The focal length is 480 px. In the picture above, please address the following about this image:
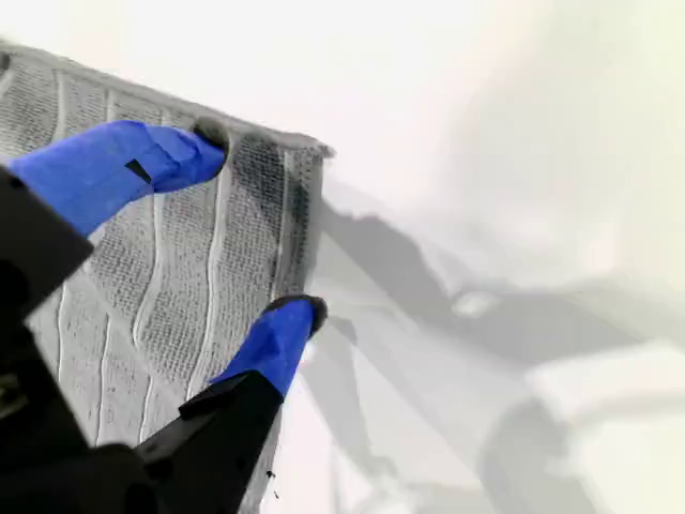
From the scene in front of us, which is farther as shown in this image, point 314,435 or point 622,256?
point 314,435

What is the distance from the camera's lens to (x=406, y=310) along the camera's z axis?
0.134 metres

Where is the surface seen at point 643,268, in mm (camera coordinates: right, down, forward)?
(67, 3, 109)

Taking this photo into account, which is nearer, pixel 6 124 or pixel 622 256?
pixel 622 256

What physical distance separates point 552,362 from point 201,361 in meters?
0.113

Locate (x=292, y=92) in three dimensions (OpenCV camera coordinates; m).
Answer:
(-0.014, -0.044, 0.129)

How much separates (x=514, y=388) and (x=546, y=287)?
29mm

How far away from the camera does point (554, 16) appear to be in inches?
4.07

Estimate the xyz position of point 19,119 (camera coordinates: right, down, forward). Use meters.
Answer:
(-0.114, -0.048, 0.170)

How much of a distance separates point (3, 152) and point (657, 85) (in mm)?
205

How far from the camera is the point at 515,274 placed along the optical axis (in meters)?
0.120

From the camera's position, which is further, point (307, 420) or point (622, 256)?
point (307, 420)

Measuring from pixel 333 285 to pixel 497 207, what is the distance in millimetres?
51

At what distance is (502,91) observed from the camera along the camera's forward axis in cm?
11.1

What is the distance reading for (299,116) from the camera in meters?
0.131

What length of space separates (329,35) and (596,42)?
6.1 cm

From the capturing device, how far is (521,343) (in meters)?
0.124

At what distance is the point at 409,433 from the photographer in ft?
0.465

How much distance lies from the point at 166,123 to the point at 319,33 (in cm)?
5.6

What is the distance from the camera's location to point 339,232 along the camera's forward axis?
136 millimetres

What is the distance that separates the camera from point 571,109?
0.107m
